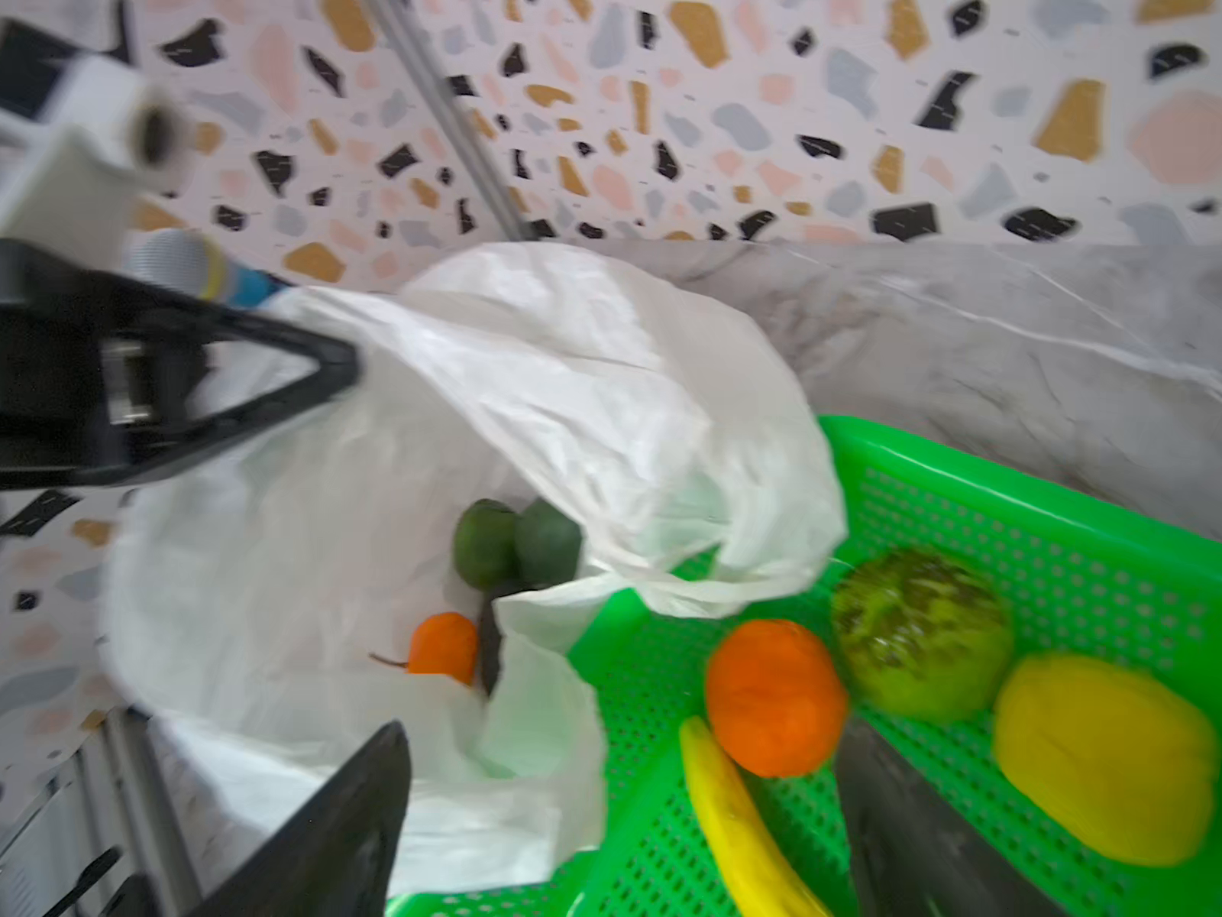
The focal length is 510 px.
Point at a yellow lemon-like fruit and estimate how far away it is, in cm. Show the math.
Position in the image: (1106, 750)
Edges: (1062, 826), (1157, 682)
Apparent size = sqrt((1157 - 1062)**2 + (826 - 682)**2) = 173 px
True size ~ 6.4 cm
Depth = focal length * true size / apparent size = 510 * 6.4 / 173 = 18.9 cm
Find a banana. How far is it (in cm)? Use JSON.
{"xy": [765, 886], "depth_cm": 22.6}
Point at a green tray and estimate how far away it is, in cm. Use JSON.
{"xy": [1116, 587], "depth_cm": 21.1}
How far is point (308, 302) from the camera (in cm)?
19.5
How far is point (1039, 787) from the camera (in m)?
0.209
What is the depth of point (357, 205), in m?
0.623
